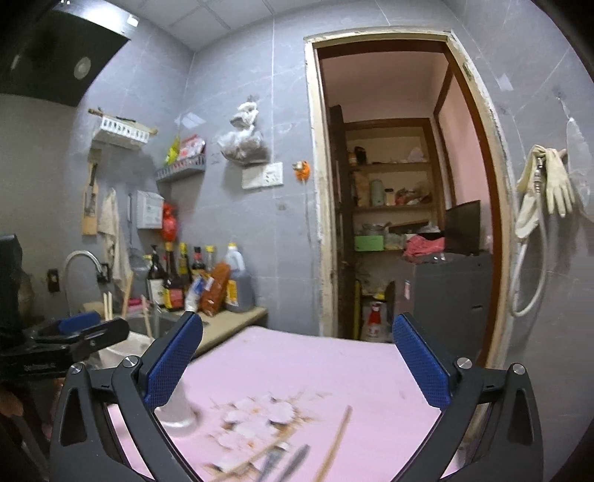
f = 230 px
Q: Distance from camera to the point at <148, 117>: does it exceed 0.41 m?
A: Yes.
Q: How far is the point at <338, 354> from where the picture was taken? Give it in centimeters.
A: Depth: 44.9 cm.
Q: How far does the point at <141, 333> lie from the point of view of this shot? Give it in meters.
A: About 0.692 m.
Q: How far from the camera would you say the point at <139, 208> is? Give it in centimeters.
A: Roughly 81.2 cm.
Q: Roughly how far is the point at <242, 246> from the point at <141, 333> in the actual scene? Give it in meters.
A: I'd say 0.549 m.
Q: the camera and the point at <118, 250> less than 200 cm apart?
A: Yes.
